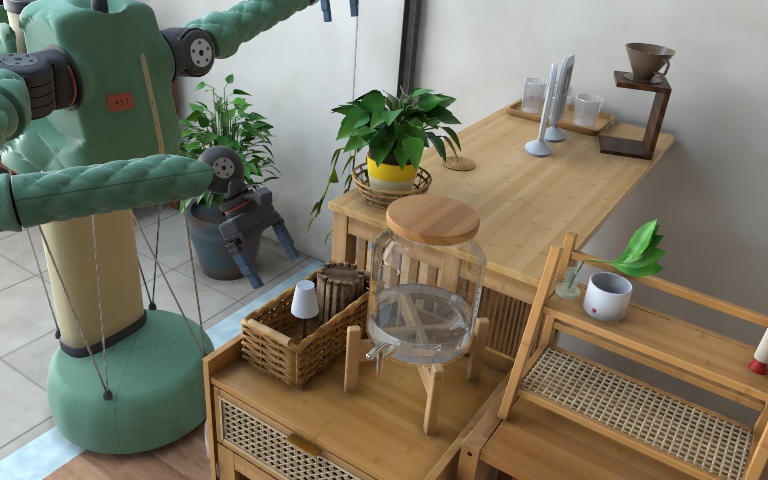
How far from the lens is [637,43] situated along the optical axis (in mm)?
1852

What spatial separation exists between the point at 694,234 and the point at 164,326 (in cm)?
179.3

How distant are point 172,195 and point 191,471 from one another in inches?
46.95

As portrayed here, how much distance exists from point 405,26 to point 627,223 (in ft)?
3.455

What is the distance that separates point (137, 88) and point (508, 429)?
123.7cm

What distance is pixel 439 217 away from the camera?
3.708 feet

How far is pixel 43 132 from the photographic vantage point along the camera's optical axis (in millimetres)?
1700

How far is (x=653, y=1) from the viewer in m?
1.987

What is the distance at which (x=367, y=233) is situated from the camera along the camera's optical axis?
1486 millimetres

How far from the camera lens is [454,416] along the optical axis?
1.257 meters

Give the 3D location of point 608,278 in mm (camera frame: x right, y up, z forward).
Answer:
(363, -62, 1087)

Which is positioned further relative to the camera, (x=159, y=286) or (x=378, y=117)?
(x=159, y=286)

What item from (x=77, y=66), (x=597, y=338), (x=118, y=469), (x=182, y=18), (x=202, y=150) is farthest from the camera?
(x=182, y=18)

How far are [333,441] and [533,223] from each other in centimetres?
64.5

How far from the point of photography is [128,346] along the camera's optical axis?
87.01 inches

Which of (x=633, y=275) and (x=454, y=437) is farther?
(x=454, y=437)

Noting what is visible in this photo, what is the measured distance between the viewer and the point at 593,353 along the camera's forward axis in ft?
8.368

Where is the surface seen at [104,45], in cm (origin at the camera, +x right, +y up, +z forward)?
(-67.3, 46.8, 162.0)

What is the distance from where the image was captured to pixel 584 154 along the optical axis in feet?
6.161

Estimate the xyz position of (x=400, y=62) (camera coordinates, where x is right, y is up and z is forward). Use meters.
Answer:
(0.061, 0.660, 2.503)

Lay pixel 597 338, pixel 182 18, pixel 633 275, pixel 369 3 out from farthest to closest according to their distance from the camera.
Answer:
pixel 182 18 → pixel 369 3 → pixel 597 338 → pixel 633 275

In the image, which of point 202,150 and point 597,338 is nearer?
point 597,338

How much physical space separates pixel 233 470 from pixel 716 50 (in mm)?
1724
